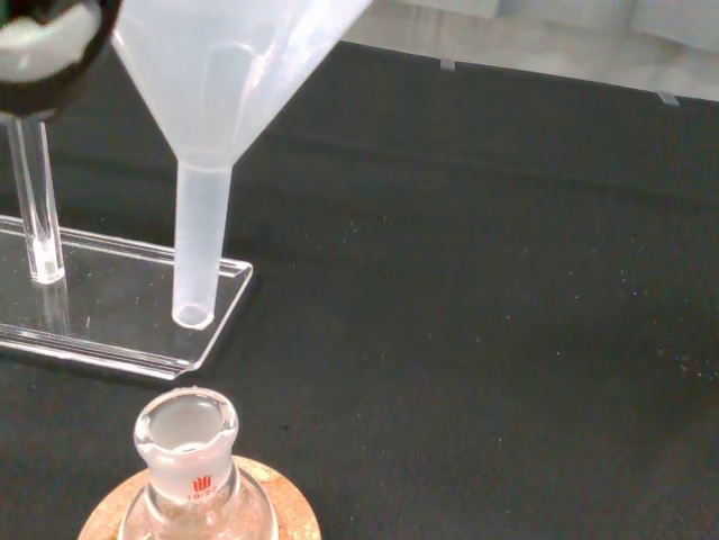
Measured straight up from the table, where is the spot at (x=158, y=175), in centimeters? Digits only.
0.0
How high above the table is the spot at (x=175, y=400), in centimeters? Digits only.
9.1
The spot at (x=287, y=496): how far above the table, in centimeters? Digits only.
3.0
